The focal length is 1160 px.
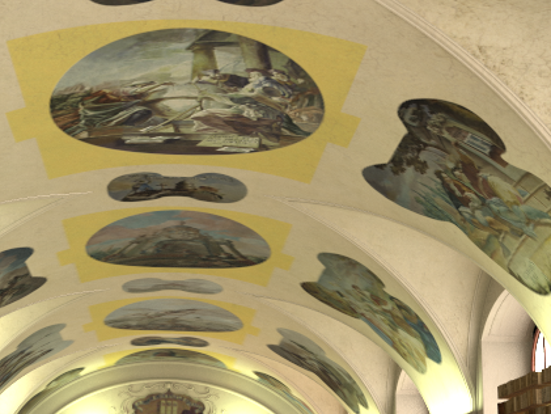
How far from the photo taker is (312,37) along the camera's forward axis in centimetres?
1407

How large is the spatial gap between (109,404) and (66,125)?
23206 mm

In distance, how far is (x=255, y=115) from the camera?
54.8 ft

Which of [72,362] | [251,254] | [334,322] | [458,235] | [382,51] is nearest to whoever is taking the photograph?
[382,51]

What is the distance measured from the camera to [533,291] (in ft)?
56.5

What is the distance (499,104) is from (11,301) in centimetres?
1418

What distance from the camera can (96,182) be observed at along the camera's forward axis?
765 inches

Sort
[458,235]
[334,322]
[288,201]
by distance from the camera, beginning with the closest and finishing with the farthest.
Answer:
[458,235] < [288,201] < [334,322]

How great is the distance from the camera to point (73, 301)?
90.8 feet

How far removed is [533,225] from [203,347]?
69.8ft

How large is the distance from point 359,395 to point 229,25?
18.2 m

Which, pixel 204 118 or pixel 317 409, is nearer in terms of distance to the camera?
pixel 204 118

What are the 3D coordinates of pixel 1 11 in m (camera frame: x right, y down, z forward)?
(-3.04, -2.18, 12.85)

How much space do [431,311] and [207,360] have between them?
17701 mm

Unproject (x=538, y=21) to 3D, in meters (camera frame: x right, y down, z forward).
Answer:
(2.71, -1.91, 12.81)

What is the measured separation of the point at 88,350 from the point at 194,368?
5.13 metres

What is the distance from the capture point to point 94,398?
1508 inches

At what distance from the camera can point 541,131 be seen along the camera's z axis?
13.9m

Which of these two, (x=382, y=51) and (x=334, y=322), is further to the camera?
(x=334, y=322)

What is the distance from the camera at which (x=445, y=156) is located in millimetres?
15957

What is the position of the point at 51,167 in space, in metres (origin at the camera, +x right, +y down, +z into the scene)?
(-3.52, -0.64, 18.15)

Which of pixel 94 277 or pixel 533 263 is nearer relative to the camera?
pixel 533 263

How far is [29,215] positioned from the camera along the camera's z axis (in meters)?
20.1
